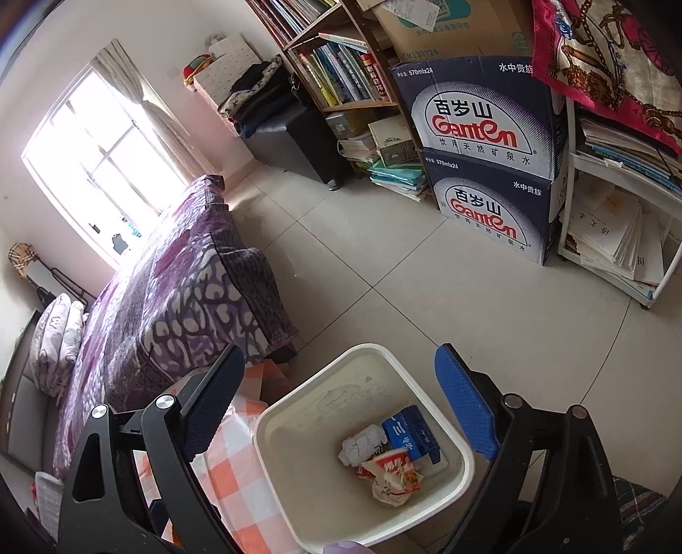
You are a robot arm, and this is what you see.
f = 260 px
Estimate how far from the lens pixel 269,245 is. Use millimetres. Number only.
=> 1131
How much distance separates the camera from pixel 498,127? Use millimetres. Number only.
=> 359
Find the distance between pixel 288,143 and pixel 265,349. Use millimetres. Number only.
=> 878
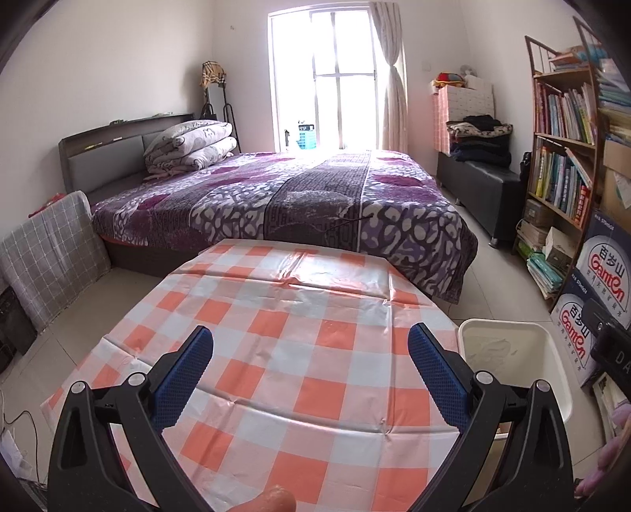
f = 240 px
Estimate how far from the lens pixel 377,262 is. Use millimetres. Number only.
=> 534
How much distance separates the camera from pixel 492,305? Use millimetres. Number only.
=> 703
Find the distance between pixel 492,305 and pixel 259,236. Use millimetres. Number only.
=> 846
